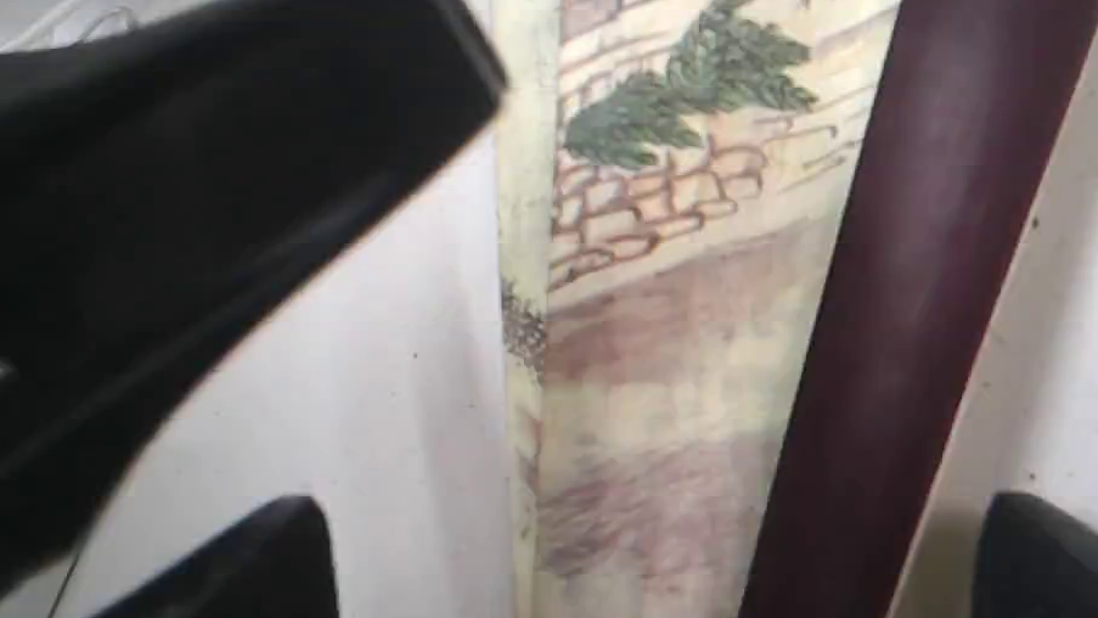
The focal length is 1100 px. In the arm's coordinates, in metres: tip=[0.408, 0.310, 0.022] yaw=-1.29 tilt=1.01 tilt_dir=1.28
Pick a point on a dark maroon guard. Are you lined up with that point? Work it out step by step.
Dark maroon guard: at (908, 333)
Spot straight below the gripper: (801, 570)
Gap right in the image ≈ 0.014 m
Gap up in the image ≈ 0.028 m
Image right, in the arm's axes = (cos(yaw), sin(yaw)) = (cos(-1.29), sin(-1.29)) = (0.277, -0.961)
Image up, in the arm's axes = (-sin(yaw), cos(yaw)) = (0.961, 0.277)
Move = gap right * image right + gap up * image up = 0.014 * (0.277, -0.961) + 0.028 * (0.961, 0.277) = (0.031, -0.006) m
Goal = tip + move = (0.408, 0.310) + (0.031, -0.006) = (0.439, 0.304) m
Distance to move = sqrt(0.031^2 + (-0.006)^2) = 0.032 m
Lined up (within 0.02 m)? 0.032 >= 0.02, so no
